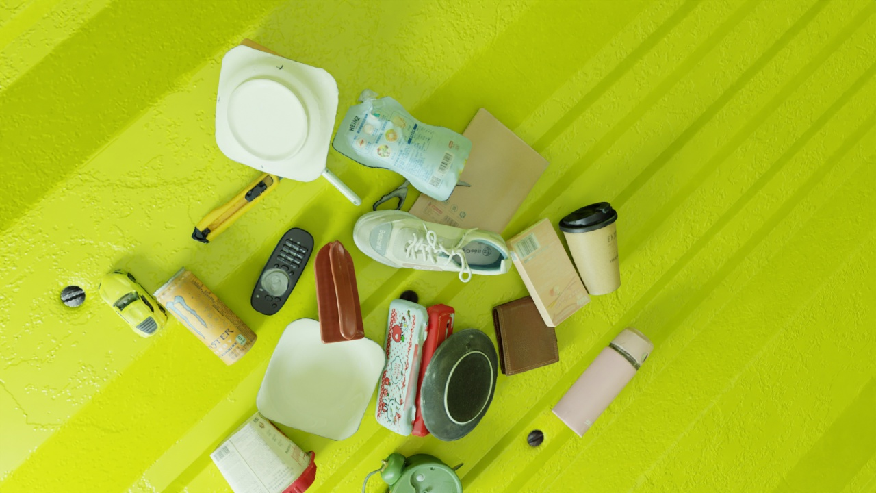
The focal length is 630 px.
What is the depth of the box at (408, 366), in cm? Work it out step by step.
Edges: (421, 305), (402, 435)
Physical size across the view ≈ 20.4 cm
Size in pixels = √((421 − 402)² + (435 − 305)²) = 131 px
Distance = focal length × physical size / size in pixels = 630 × 20.4 / 131 = 98.1 cm
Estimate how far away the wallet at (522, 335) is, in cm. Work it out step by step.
Edges: (515, 299), (533, 369)
Physical size across the view ≈ 11.9 cm
Size in pixels = √((533 − 515)² + (369 − 299)²) = 72 px
Distance = focal length × physical size / size in pixels = 630 × 11.9 / 72 = 104.1 cm
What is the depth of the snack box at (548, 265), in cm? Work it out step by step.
Edges: (524, 229), (570, 316)
Physical size across the view ≈ 15.8 cm
Size in pixels = √((570 − 524)² + (316 − 229)²) = 98 px
Distance = focal length × physical size / size in pixels = 630 × 15.8 / 98 = 101.6 cm
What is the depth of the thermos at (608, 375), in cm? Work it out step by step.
Edges: (643, 334), (565, 424)
Physical size across the view ≈ 20.3 cm
Size in pixels = √((643 − 565)² + (424 − 334)²) = 119 px
Distance = focal length × physical size / size in pixels = 630 × 20.3 / 119 = 107.5 cm
